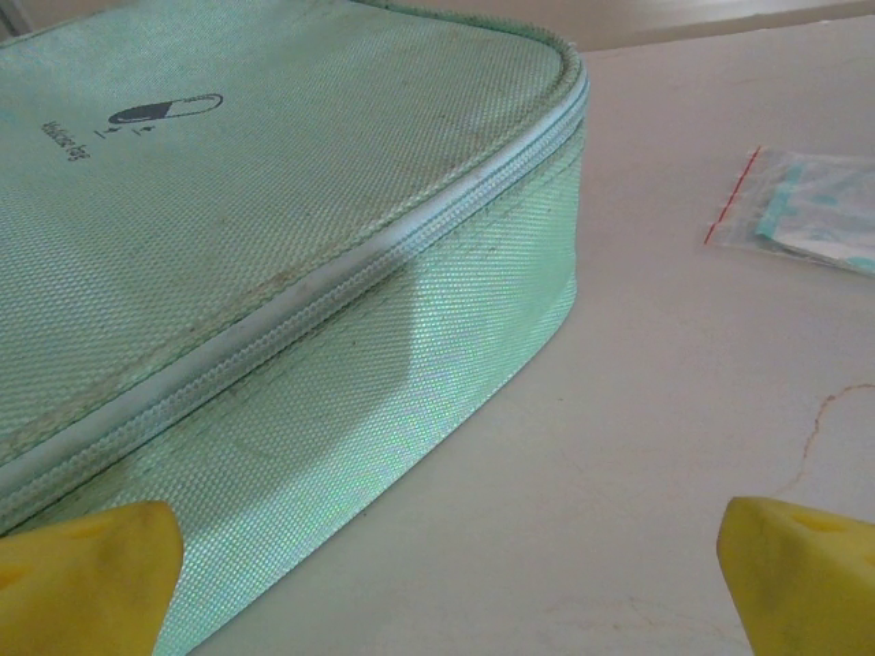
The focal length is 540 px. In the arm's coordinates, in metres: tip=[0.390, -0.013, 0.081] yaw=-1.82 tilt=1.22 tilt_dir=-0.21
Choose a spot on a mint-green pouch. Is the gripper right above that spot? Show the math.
Mint-green pouch: at (248, 246)
Spot straight below the gripper: (473, 635)
Gap right in the picture ≈ -0.041 m
Gap up in the picture ≈ 0.055 m
Picture right, in the arm's axes = (cos(yaw), sin(yaw)) = (cos(-1.82), sin(-1.82)) = (-0.247, -0.969)
Picture up, in the arm's axes = (-sin(yaw), cos(yaw)) = (0.969, -0.247)
Move = gap right · picture right + gap up · picture up = -0.041 · (-0.247, -0.969) + 0.055 · (0.969, -0.247) = (0.063, 0.026) m
Goal = tip + move = (0.390, -0.013) + (0.063, 0.026) = (0.453, 0.013) m
Distance to move = √(0.063² + 0.026²) = 0.068 m
Lined up (within 0.02 m)? 0.068 ≥ 0.02, so no
